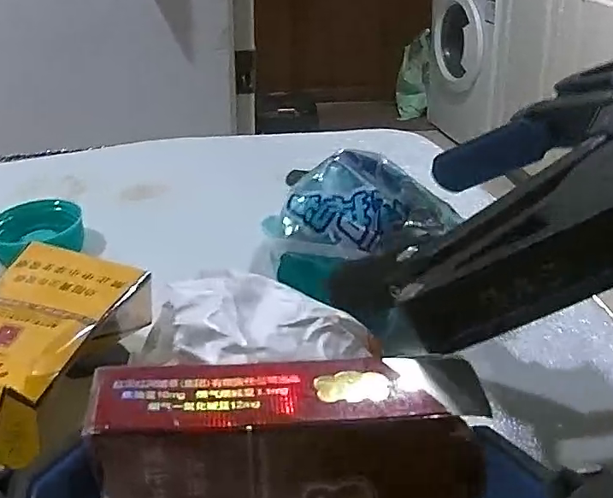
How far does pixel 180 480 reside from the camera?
115mm

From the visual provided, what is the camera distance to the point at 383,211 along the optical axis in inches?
9.09

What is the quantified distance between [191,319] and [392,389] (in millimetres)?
61

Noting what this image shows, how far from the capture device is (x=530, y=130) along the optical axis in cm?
25.0

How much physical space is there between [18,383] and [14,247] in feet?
0.43

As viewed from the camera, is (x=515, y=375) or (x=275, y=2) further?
(x=275, y=2)

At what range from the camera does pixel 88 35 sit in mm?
873

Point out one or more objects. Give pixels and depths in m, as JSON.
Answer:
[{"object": "red box", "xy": [288, 483], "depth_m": 0.117}]

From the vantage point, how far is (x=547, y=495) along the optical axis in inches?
3.87

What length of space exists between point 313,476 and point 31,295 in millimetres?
134

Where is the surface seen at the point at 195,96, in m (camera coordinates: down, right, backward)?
(-0.236, -0.169, -0.952)

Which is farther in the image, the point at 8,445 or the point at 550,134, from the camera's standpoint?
the point at 550,134

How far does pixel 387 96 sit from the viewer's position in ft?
10.44

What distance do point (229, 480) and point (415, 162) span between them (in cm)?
31.9

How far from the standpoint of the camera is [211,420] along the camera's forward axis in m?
0.12

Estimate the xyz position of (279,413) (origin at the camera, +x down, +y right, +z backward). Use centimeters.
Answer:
(3.1, -0.5, -11.7)

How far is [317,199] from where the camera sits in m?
0.23

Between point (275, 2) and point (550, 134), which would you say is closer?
point (550, 134)
